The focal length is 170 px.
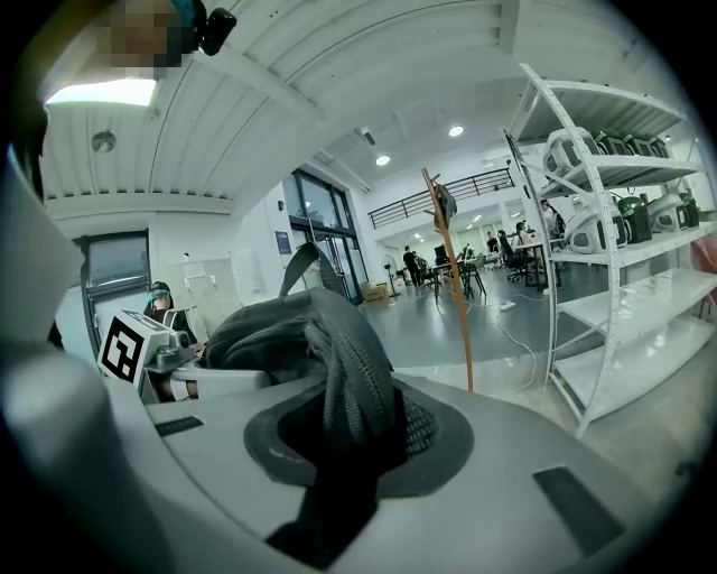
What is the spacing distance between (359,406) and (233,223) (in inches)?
122.42

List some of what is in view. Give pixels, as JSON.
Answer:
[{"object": "ribbed black strap", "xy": [348, 387]}]

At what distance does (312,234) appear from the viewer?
13.572 ft

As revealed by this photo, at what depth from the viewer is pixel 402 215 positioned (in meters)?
6.233

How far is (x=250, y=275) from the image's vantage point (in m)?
2.046

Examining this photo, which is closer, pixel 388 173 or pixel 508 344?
pixel 508 344

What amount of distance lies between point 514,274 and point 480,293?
114.8 cm

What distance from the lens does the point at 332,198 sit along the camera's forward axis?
529.9 centimetres

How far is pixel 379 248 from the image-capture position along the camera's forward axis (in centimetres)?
658.1

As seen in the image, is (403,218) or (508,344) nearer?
(508,344)

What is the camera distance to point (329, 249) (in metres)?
4.755

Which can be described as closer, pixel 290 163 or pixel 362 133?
pixel 290 163

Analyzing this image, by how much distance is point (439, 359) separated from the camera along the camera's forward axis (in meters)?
1.485

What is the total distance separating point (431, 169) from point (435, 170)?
0.441 ft

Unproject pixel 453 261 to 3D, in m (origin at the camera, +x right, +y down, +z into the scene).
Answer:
(0.517, -0.149, 0.884)

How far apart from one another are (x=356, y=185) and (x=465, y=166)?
13.763 feet

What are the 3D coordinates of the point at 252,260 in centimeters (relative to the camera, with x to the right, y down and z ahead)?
(-158.7, -39.7, 218.0)

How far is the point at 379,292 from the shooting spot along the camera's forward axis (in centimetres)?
528.3
